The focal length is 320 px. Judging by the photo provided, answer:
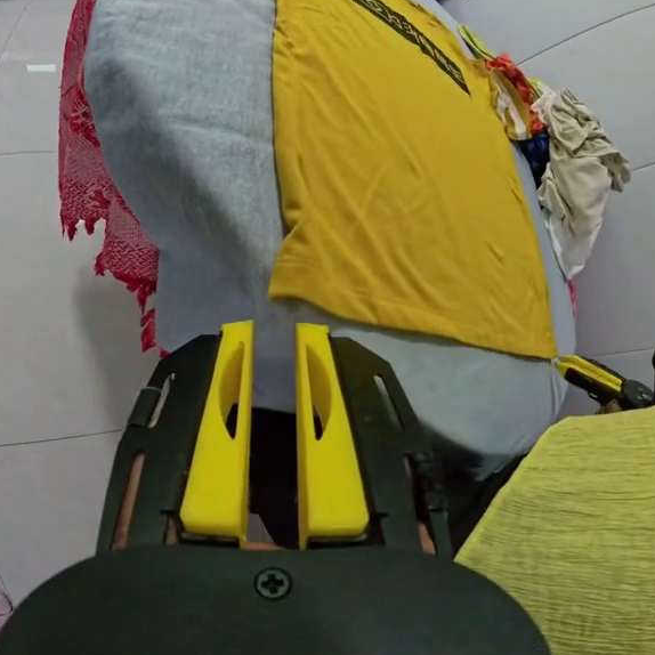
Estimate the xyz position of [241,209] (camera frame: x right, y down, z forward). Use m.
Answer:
(-0.047, -0.066, 0.169)

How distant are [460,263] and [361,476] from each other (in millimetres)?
295

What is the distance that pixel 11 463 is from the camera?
1.731 feet

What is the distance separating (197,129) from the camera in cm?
15.8

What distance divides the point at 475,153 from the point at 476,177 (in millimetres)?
61

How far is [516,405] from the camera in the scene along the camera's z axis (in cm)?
37.6

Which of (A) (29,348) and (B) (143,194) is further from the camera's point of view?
(A) (29,348)

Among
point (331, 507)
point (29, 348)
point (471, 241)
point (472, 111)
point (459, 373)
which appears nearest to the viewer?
point (331, 507)

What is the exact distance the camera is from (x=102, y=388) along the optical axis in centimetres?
72.3

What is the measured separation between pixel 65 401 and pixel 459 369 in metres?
0.903

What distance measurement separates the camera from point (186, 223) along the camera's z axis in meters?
0.183

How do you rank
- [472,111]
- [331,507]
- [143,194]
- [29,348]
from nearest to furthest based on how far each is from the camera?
1. [331,507]
2. [143,194]
3. [472,111]
4. [29,348]

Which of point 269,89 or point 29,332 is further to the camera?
point 29,332

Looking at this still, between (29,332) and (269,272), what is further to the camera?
(29,332)

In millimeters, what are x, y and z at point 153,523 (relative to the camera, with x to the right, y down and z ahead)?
(-35, 41, 53)

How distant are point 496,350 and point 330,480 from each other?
346 millimetres

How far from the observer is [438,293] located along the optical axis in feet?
0.915

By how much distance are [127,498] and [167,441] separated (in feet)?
0.057

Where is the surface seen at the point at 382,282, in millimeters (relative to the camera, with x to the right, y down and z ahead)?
(40, -32, 231)

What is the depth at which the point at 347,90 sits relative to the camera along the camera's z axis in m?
0.253

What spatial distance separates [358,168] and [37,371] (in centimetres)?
90.0

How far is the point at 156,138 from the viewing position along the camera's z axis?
149 mm

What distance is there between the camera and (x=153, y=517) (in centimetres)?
5.4
